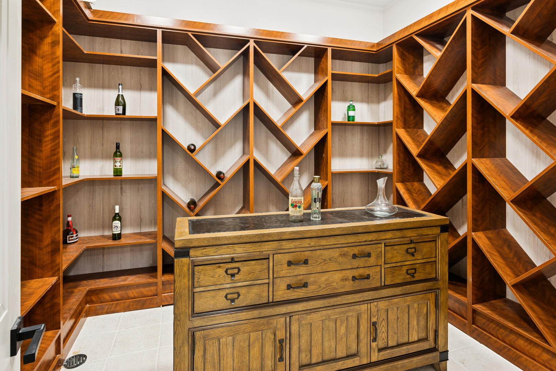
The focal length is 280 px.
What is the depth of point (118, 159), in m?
2.434
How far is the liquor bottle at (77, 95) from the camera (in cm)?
238.0
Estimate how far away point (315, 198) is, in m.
1.631
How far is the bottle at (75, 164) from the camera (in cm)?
233.3
